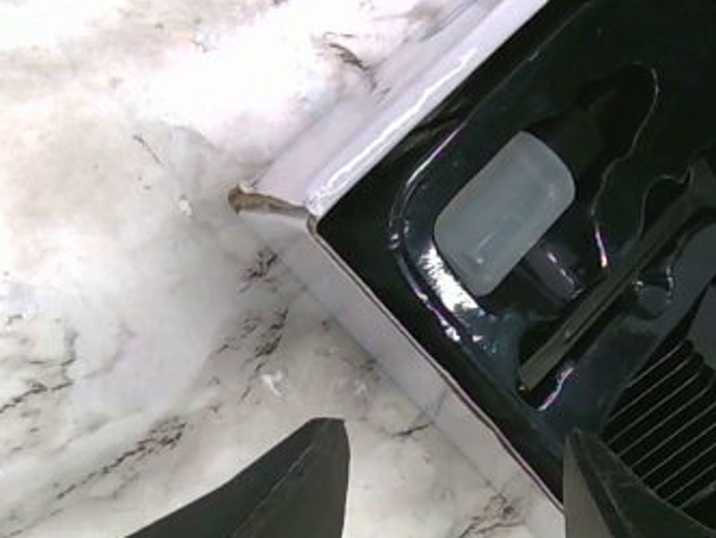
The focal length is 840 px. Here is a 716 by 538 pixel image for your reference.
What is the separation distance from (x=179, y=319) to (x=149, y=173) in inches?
1.31

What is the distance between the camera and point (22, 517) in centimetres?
19.4

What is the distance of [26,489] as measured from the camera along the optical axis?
194 millimetres

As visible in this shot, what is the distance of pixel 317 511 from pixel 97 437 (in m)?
0.09

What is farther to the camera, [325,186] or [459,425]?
[459,425]

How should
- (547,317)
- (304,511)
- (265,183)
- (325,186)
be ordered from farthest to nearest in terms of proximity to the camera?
(265,183), (547,317), (325,186), (304,511)

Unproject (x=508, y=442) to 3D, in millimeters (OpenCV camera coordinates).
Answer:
(31, 36, 172)

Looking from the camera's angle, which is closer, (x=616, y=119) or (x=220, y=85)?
(x=616, y=119)

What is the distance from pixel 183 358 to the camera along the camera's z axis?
7.99 inches

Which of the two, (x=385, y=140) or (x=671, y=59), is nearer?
(x=385, y=140)

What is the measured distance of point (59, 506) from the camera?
19.6cm

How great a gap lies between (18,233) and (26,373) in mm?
30

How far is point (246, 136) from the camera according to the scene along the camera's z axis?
0.20 m

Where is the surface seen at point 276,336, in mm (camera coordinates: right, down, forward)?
(-19, 17, 210)

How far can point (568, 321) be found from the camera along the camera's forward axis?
0.577 ft

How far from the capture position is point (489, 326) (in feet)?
0.55

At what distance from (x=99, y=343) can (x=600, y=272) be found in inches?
4.41

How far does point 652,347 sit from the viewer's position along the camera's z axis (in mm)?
185

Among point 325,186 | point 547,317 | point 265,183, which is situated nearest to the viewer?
point 325,186

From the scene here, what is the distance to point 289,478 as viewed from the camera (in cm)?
11.4

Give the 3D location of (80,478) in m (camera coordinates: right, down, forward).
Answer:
(-0.062, 0.048, 0.198)

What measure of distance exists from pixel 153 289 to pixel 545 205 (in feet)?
0.30

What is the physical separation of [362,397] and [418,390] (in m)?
0.02
